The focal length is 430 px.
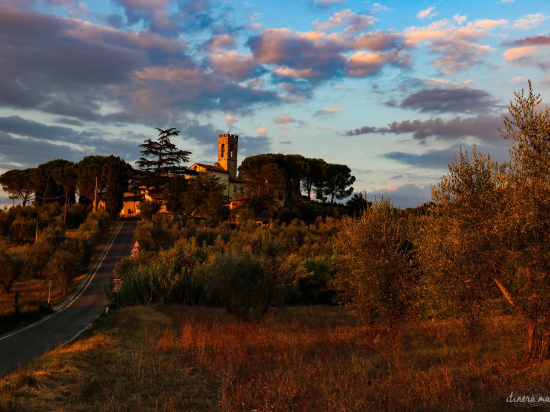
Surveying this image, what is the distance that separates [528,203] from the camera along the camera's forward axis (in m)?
15.5

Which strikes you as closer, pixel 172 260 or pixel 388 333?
pixel 388 333

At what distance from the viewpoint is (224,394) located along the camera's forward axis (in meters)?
12.2

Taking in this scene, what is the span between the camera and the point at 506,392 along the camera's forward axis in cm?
1281

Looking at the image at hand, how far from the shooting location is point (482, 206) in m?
17.2

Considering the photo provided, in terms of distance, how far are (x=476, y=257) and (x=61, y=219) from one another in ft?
246

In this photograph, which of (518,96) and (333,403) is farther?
(518,96)

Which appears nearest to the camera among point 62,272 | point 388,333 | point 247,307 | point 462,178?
point 462,178

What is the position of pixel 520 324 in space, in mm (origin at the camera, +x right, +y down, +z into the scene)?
(14452, 7005, 25952)

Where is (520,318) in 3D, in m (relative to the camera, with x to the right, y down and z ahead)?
(10.33, 4.77, 18.60)

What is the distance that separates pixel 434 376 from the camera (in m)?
13.0

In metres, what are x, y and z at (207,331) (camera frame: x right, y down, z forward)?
(-3.26, 6.10, 20.98)

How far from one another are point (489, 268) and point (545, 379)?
4.08 meters

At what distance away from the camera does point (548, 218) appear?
15177 mm

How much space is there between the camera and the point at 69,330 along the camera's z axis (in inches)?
1139

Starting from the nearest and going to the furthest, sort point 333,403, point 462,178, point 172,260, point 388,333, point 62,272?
point 333,403, point 462,178, point 388,333, point 172,260, point 62,272

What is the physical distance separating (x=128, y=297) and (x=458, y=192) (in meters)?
26.4

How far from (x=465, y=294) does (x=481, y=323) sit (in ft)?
14.9

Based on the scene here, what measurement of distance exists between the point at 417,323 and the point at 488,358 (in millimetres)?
10462

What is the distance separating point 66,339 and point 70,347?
744cm

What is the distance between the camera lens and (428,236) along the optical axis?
19.1 metres

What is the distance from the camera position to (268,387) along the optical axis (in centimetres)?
1323
